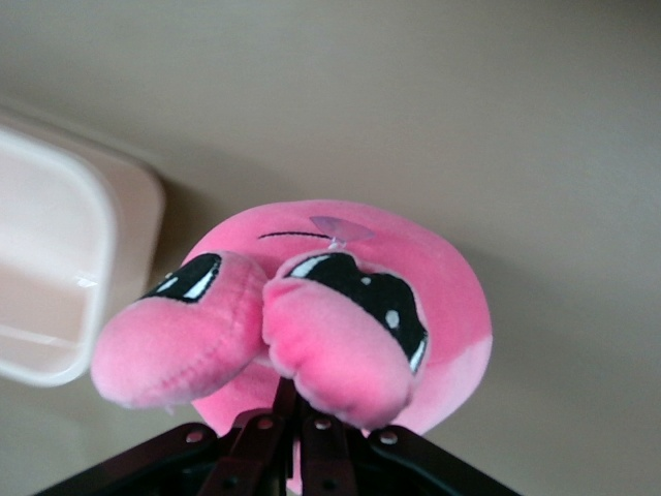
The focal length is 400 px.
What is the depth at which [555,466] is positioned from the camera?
0.535 meters

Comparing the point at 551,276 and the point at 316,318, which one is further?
the point at 551,276

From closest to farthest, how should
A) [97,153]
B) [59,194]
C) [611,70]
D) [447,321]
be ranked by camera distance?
[447,321] → [611,70] → [97,153] → [59,194]

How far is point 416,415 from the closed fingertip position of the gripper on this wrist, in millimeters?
54

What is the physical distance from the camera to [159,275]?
504mm

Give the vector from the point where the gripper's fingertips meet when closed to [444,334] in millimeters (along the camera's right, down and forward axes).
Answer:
(61, -22, 15)

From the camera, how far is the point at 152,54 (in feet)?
1.395

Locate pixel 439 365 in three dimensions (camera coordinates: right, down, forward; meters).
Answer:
(0.048, 0.052, 0.179)

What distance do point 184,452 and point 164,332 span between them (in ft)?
0.105

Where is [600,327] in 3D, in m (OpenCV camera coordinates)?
(0.317, 0.092, 0.470)

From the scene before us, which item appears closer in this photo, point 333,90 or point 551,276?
point 333,90

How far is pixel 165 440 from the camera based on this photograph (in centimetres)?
10.8

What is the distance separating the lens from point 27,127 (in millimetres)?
450

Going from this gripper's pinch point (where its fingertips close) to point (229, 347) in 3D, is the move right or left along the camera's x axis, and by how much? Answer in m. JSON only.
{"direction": "left", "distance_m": 0.020}

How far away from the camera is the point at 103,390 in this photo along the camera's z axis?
4.36 inches

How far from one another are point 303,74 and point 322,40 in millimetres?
38

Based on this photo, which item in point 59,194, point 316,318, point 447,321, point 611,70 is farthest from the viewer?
point 59,194

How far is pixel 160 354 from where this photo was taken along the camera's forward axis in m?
0.110

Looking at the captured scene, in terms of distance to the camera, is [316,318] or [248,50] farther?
[248,50]

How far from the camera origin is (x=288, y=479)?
12.7 centimetres

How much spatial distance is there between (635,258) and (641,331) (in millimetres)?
93

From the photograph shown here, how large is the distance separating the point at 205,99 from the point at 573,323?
1.629 ft

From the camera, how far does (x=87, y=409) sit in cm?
58.5

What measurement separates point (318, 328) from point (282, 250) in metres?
0.056

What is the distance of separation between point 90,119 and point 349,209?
413 millimetres

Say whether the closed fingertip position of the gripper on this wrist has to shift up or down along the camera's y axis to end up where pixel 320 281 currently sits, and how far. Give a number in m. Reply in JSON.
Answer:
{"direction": "up", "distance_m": 0.050}

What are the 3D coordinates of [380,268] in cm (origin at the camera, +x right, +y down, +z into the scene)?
(1.7, 0.7, 14.3)
